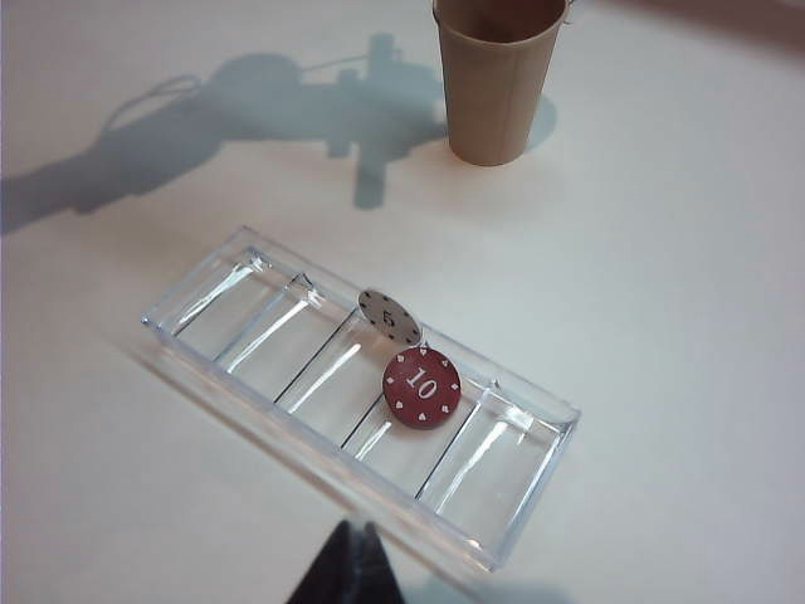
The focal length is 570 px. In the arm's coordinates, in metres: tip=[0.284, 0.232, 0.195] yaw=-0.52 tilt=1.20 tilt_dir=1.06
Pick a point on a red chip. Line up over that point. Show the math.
Red chip: at (421, 388)
Spot straight below the gripper: below the picture
Gap right in the picture ≈ 0.008 m
Gap up in the picture ≈ 0.103 m
Picture right, in the arm's axes = (cos(yaw), sin(yaw)) = (cos(-0.52), sin(-0.52)) = (0.868, -0.497)
Picture up, in the arm's axes = (-sin(yaw), cos(yaw)) = (0.497, 0.868)
Move = gap right × picture right + gap up × picture up = 0.008 × (0.868, -0.497) + 0.103 × (0.497, 0.868) = (0.058, 0.085) m
Goal = tip + move = (0.284, 0.232) + (0.058, 0.085) = (0.342, 0.317) m
Length of the move = √(0.058² + 0.085²) = 0.103 m
Lined up before the move (within 0.02 m)? 0.103 ≥ 0.02, so no
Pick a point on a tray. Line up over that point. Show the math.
Tray: at (252, 397)
Spot straight below the gripper: below the picture
Gap right in the picture ≈ -0.078 m
Gap up in the picture ≈ 0.105 m
Picture right, in the arm's axes = (cos(yaw), sin(yaw)) = (cos(-0.52), sin(-0.52)) = (0.868, -0.497)
Picture up, in the arm's axes = (-sin(yaw), cos(yaw)) = (0.497, 0.868)
Move = gap right × picture right + gap up × picture up = -0.078 × (0.868, -0.497) + 0.105 × (0.497, 0.868) = (-0.016, 0.130) m
Goal = tip + move = (0.284, 0.232) + (-0.016, 0.130) = (0.268, 0.362) m
Length of the move = √((-0.016)² + 0.130²) = 0.131 m
Lined up before the move (within 0.02 m)? 0.131 ≥ 0.02, so no
